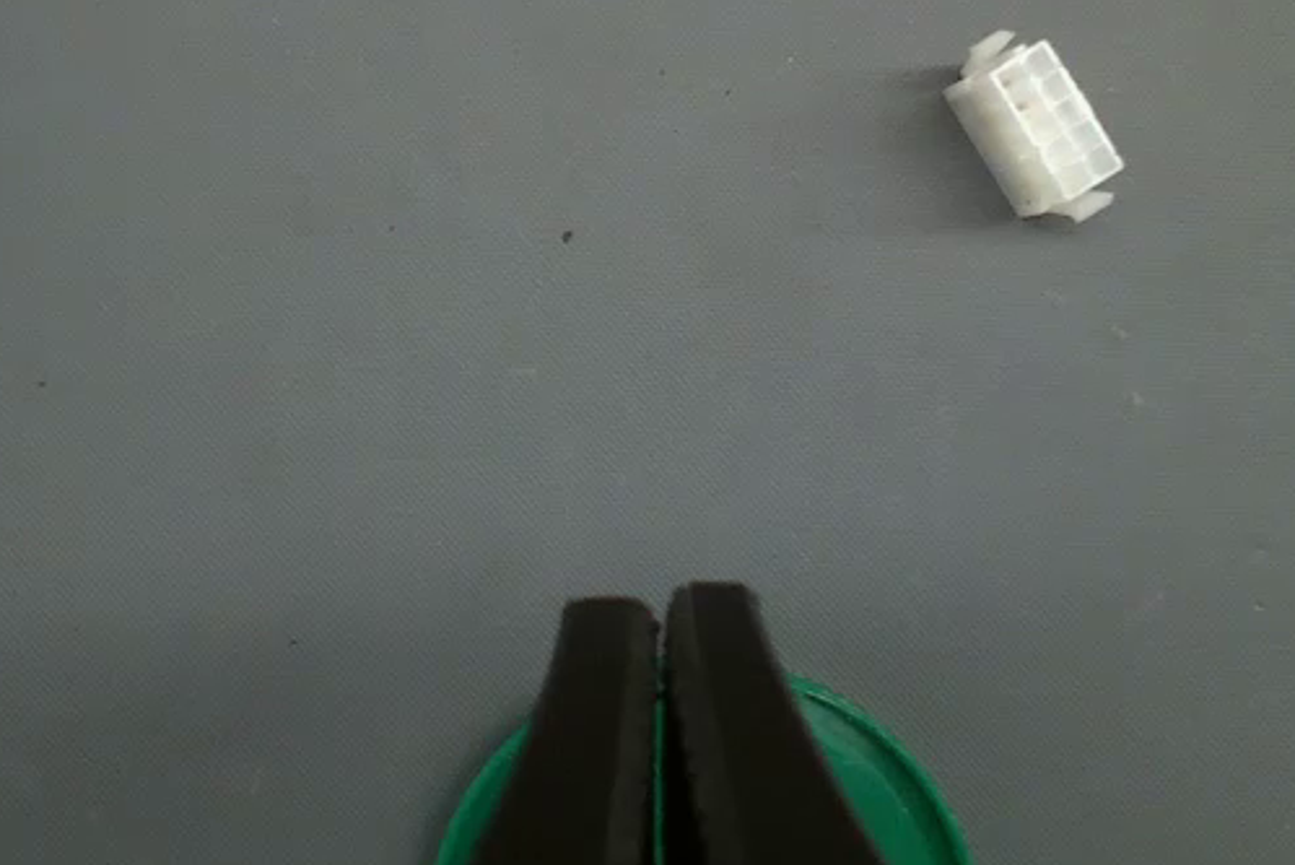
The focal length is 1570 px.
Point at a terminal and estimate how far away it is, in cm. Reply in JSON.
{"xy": [1036, 133], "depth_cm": 23.7}
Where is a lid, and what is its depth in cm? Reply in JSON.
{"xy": [896, 824], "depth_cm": 25.4}
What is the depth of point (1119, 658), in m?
0.26
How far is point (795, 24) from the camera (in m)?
0.26
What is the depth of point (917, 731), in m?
0.26
